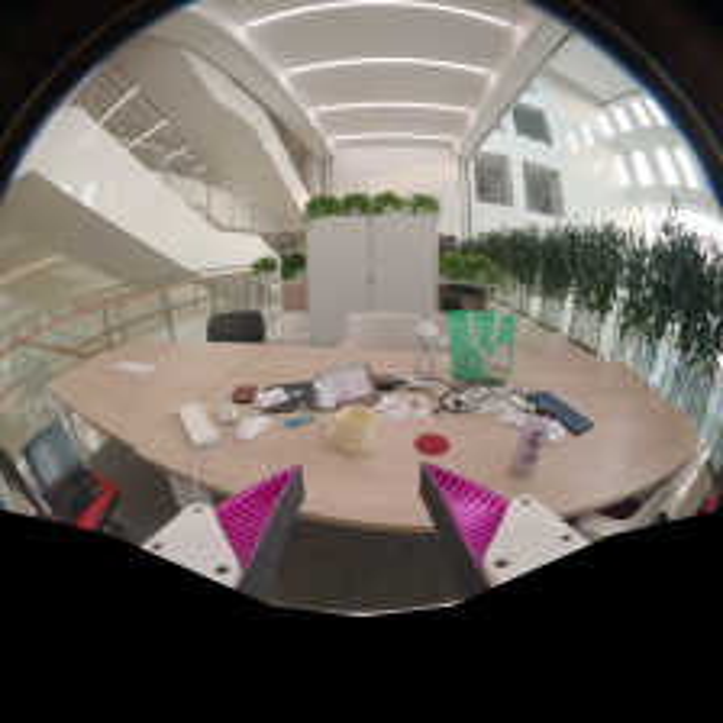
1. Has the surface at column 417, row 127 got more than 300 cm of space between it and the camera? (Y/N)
Y
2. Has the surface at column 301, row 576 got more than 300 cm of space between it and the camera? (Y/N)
N
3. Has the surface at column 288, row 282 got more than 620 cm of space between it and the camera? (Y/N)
N
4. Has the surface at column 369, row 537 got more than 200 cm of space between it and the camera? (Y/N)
N
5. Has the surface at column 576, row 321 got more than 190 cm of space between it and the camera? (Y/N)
Y
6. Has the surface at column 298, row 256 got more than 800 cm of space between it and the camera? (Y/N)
N
